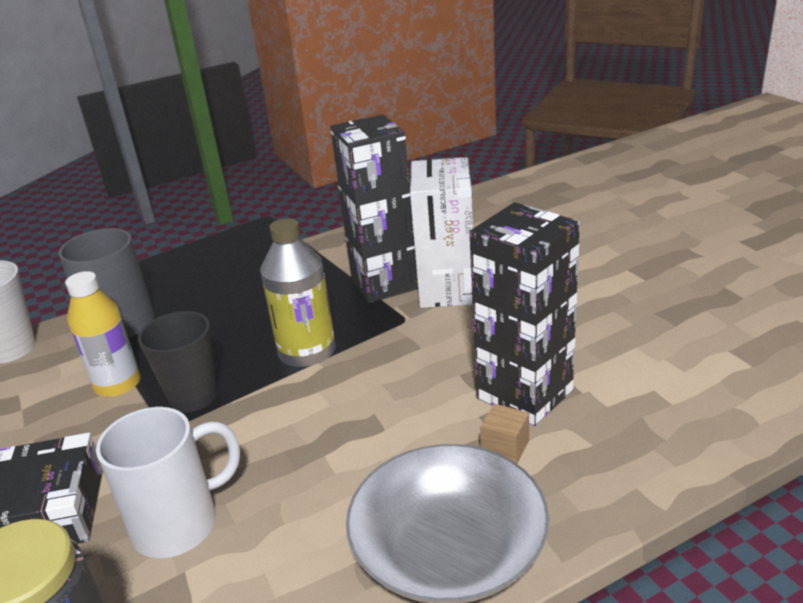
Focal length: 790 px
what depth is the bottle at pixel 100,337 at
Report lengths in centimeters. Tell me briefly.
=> The camera is 84.0 cm from the bottle at pixel 100,337.
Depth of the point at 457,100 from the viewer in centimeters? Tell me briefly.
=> Looks like 335.1 cm.
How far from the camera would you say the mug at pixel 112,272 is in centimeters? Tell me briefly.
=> About 92.9 cm.
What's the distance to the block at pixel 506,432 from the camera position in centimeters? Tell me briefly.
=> 72.7 cm or so.
